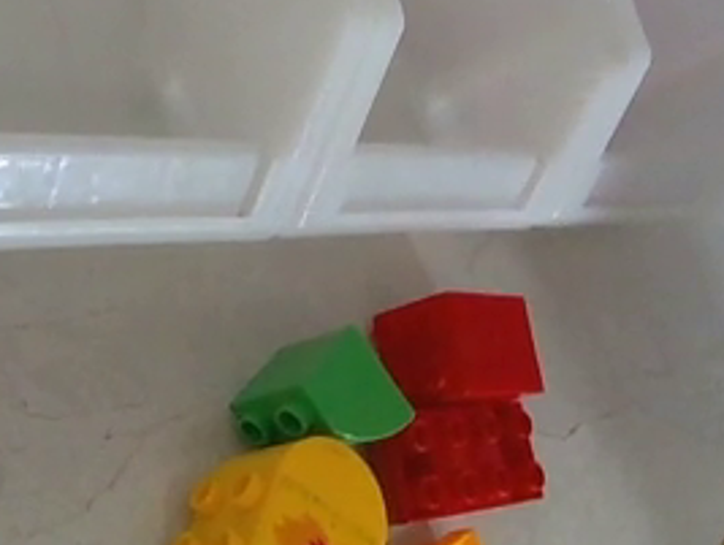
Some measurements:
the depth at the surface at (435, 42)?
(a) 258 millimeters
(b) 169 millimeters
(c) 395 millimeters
(c)
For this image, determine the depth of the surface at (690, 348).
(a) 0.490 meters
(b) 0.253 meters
(a)
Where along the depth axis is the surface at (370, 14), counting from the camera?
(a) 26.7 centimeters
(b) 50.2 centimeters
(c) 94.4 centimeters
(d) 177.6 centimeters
(a)
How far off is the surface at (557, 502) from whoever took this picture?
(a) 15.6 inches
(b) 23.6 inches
(a)
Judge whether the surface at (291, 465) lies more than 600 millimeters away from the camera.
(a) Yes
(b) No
(b)
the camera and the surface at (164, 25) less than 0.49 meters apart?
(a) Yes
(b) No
(a)
